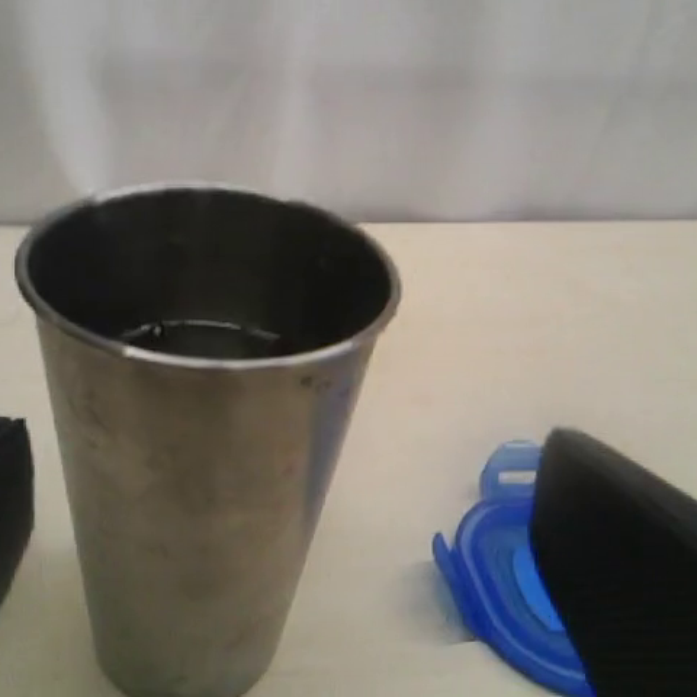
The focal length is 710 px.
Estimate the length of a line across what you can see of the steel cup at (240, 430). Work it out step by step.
Real size ≈ 13.9 cm
Endpoints: (188, 188), (283, 628)
Apparent size = sqrt((283 - 188)^2 + (628 - 188)^2) = 450 px
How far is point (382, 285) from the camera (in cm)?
17.4
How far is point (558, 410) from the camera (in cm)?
38.1
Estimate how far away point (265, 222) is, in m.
0.20
